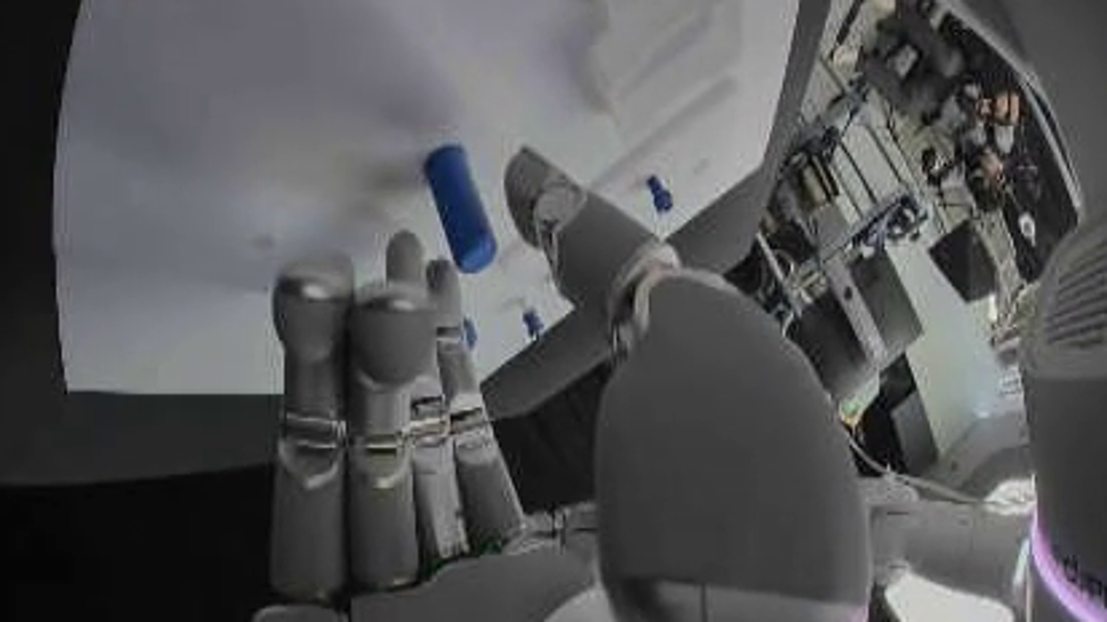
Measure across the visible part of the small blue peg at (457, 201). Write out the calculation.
Actual size ≈ 4.2 cm
Endpoints: (438, 149), (481, 268)
Size in pixels = √((481 - 438)² + (268 - 149)²) = 127 px
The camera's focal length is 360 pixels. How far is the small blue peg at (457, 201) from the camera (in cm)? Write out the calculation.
Distance from the camera = focal length × actual size / size in pixels = 360 × 4.2 / 127 = 11.9 cm
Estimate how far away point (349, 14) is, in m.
0.079
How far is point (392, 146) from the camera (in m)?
0.124
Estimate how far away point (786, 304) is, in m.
1.076
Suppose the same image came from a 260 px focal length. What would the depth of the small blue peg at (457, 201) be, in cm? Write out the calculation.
Distance from the camera = focal length × actual size / size in pixels = 260 × 4.2 / 127 = 8.6 cm
